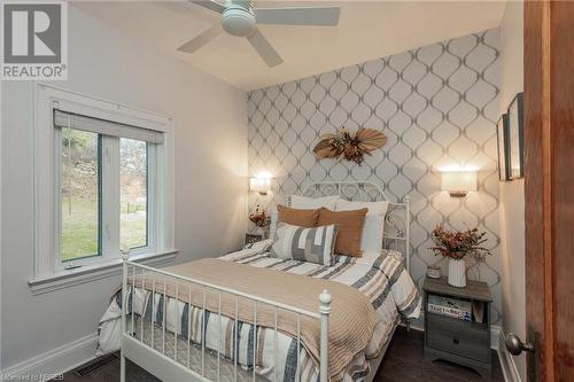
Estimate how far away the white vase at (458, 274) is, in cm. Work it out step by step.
Endpoints: (458, 259), (456, 287)
True size ≈ 22.3 cm
Apparent size = √((458 - 456)² + (287 - 259)²) = 28 px
Focal length ≈ 280 px
Distance = focal length × true size / apparent size = 280 × 22.3 / 28 = 223.0 cm
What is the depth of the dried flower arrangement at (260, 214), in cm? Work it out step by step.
Endpoints: (251, 212), (267, 226)
True size ≈ 27.4 cm
Apparent size = √((267 - 251)² + (226 - 212)²) = 21 px
Distance = focal length × true size / apparent size = 280 × 27.4 / 21 = 365.3 cm
